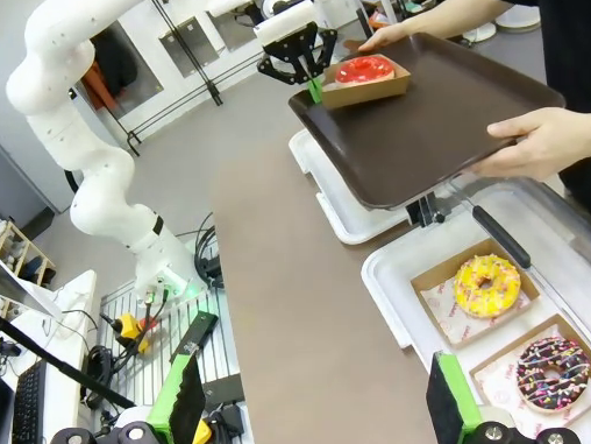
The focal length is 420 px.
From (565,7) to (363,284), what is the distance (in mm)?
521

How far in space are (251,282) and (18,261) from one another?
2.848m

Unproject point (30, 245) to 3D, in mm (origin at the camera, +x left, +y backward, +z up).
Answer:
(2248, -3098, -172)

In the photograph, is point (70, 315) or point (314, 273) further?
point (70, 315)

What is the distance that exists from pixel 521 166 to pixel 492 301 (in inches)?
8.14

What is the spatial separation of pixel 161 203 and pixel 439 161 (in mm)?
2895

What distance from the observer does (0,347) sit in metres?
1.171

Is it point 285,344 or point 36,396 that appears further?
point 36,396

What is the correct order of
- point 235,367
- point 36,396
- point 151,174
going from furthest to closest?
point 151,174 > point 36,396 > point 235,367

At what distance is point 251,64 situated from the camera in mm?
4183

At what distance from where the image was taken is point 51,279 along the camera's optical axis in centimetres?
313.6

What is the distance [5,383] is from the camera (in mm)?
962

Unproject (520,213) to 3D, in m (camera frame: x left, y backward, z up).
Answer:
(-0.360, -0.611, 0.016)

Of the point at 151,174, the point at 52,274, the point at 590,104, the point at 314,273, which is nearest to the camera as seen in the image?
the point at 590,104

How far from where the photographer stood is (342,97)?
0.616 meters

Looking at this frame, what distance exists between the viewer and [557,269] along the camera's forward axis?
51.7 cm

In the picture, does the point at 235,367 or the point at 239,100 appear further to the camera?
the point at 239,100

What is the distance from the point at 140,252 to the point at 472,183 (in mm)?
783

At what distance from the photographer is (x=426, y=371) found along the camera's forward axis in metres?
0.519

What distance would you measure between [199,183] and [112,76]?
1811mm

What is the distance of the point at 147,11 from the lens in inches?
140.79

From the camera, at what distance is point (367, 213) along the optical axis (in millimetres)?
766

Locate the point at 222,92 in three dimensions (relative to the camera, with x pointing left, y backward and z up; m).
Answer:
(0.757, -4.244, 1.355)
